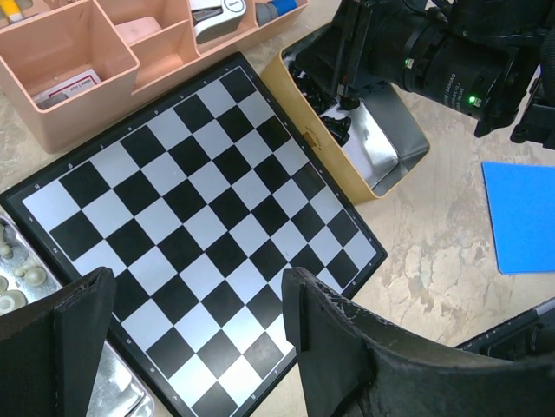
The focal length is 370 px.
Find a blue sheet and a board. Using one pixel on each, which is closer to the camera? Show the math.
Blue sheet: pixel (534, 193), depth: about 56.3 cm
Board: pixel (194, 200), depth: about 35.2 cm
Depths: 35.2 < 56.3
Closer to the camera: board
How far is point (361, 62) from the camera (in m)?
0.318
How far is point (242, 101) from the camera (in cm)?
39.1
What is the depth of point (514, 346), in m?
0.479
